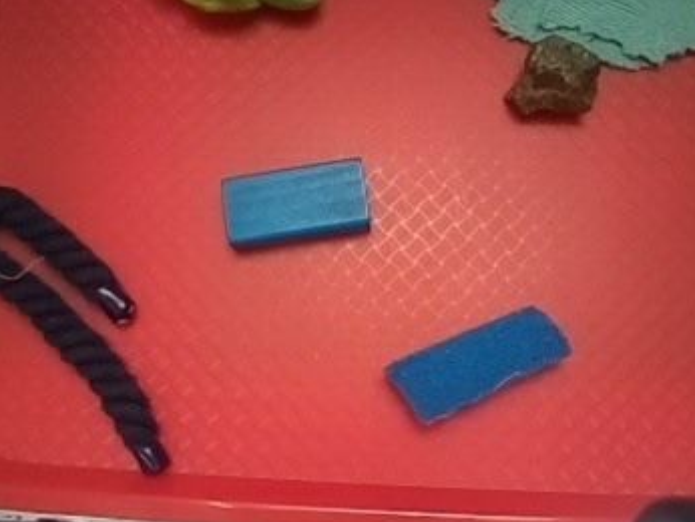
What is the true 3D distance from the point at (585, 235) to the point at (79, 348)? 23.3 cm
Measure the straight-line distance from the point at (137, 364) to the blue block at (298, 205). 10.2 cm
